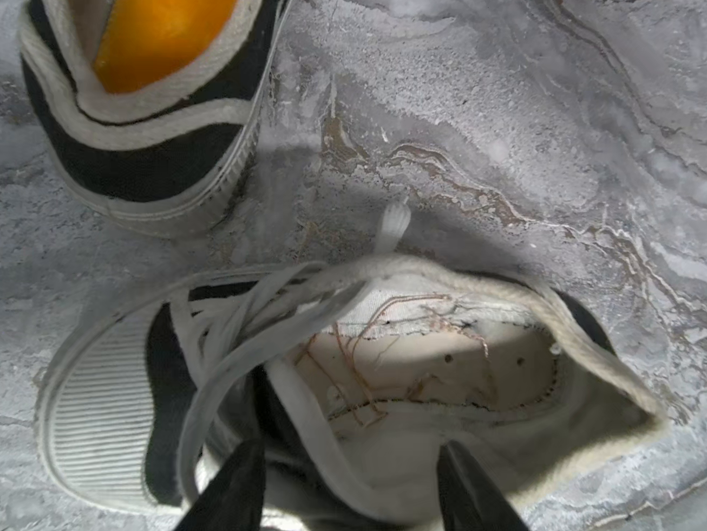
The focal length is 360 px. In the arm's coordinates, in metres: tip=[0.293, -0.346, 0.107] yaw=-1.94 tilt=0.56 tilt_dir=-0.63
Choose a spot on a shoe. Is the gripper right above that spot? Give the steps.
Shoe: at (370, 360)
Going straight down, the gripper lands at: (324, 377)
Gap right in the picture ≈ 0.022 m
Gap up in the picture ≈ 0.009 m
Picture right, in the arm's axes = (cos(yaw), sin(yaw)) = (cos(-1.94), sin(-1.94)) = (-0.361, -0.933)
Picture up, in the arm's axes = (-sin(yaw), cos(yaw)) = (0.933, -0.361)
Move = gap right * picture right + gap up * picture up = 0.022 * (-0.361, -0.933) + 0.009 * (0.933, -0.361) = (0.000, -0.024) m
Target = tip + move = (0.293, -0.346) + (0.000, -0.024) = (0.293, -0.370) m
Distance to move = sqrt(0.000^2 + (-0.024)^2) = 0.024 m
Lined up (within 0.02 m)? 0.024 >= 0.02, so no
